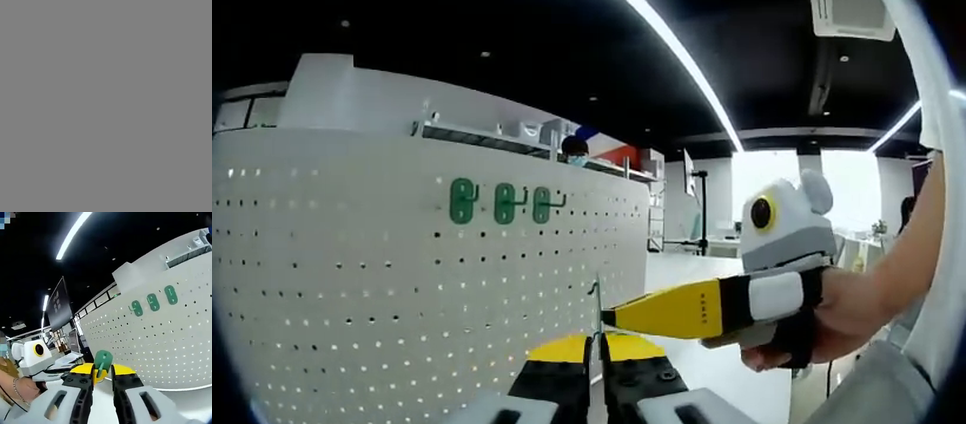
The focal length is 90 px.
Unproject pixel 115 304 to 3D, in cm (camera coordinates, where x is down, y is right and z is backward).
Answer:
(-4.4, 3.1, -30.1)

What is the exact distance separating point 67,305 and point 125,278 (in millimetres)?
2528

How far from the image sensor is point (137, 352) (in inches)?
11.04

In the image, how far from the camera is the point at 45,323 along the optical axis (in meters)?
4.603

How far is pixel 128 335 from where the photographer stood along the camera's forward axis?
0.293m

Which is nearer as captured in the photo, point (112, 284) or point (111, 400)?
point (111, 400)

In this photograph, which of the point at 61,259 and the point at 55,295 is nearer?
the point at 55,295

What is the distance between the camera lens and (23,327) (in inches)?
147.42

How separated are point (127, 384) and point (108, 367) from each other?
5.0 cm

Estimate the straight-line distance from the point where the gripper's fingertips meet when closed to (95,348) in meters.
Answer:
0.343

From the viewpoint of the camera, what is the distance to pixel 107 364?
0.109 meters

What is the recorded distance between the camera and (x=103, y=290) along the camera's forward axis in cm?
410.1

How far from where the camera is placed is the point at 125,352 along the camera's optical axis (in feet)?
1.040

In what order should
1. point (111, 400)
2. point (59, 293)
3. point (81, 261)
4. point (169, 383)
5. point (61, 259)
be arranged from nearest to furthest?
point (169, 383) → point (111, 400) → point (59, 293) → point (61, 259) → point (81, 261)

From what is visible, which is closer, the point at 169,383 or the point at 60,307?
the point at 169,383

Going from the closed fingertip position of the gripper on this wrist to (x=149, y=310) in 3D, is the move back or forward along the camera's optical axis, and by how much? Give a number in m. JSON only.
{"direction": "forward", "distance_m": 0.098}

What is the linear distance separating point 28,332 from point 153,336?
637.2 centimetres

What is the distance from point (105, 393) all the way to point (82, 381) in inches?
15.65

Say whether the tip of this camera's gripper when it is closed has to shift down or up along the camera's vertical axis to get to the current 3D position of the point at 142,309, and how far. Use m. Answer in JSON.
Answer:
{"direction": "up", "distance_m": 0.084}

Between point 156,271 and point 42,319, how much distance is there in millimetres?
5351

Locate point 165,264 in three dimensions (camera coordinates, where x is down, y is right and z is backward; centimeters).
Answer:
(-116.0, 130.3, -148.4)

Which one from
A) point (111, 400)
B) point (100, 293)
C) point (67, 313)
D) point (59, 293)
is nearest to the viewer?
point (111, 400)

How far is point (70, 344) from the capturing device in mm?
981

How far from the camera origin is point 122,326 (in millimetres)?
301

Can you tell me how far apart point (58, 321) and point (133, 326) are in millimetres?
759

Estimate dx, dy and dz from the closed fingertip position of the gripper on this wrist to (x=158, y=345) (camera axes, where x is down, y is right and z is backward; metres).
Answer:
(0.016, 0.142, -0.096)

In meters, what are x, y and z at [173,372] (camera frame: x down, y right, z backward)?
(0.160, 0.207, -0.191)
